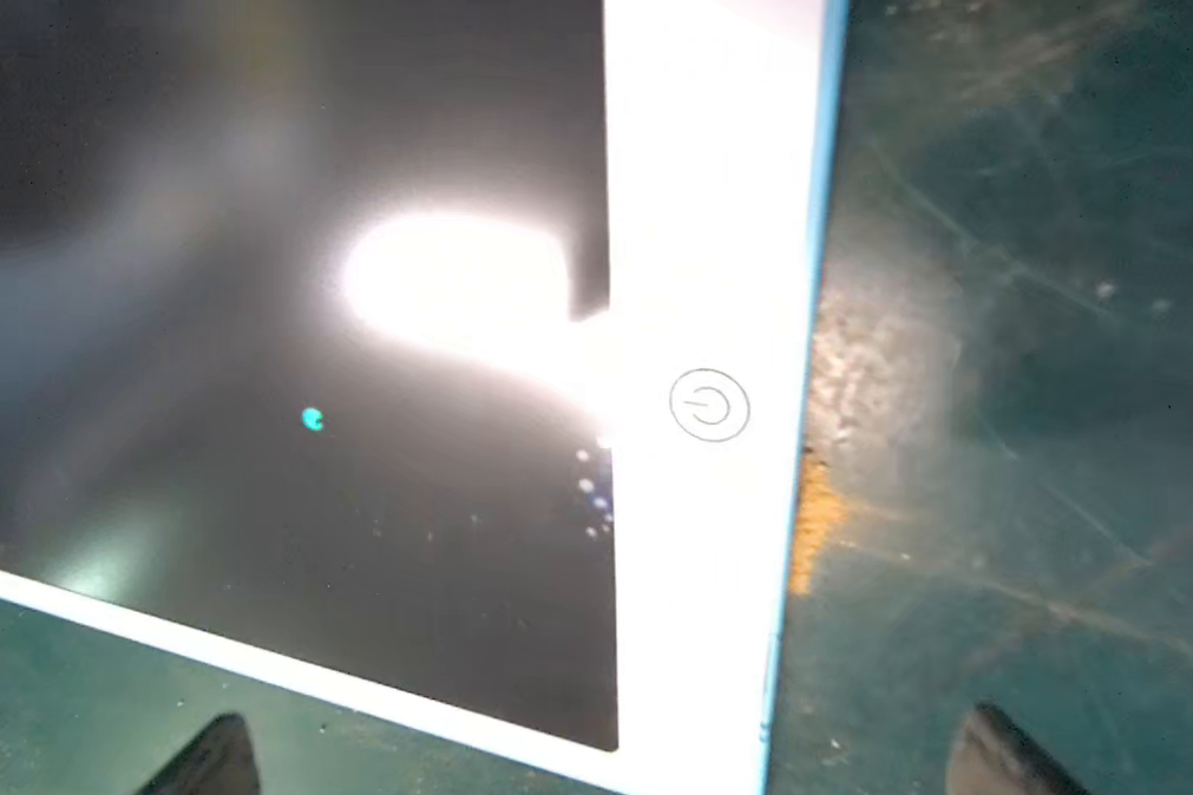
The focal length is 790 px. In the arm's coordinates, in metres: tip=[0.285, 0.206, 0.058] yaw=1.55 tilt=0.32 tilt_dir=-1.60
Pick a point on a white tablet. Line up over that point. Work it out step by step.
White tablet: pixel (188, 71)
Spot straight below the gripper: (678, 515)
Error right in the image ~ -0.084 m
Error up in the image ~ 0.065 m
Image right, in the arm's axes = (cos(yaw), sin(yaw)) = (cos(1.55), sin(1.55)) = (0.021, 1.000)
Image up, in the arm's axes = (-sin(yaw), cos(yaw)) = (-1.000, 0.021)
Move = error right * image right + error up * image up = -0.084 * (0.021, 1.000) + 0.065 * (-1.000, 0.021) = (-0.067, -0.083) m
Goal = tip + move = (0.285, 0.206) + (-0.067, -0.083) = (0.218, 0.123) m
Distance to move = sqrt((-0.067)**2 + (-0.083)**2) = 0.107 m
Lined up before the move (within 0.02 m)? 0.107 >= 0.02, so no
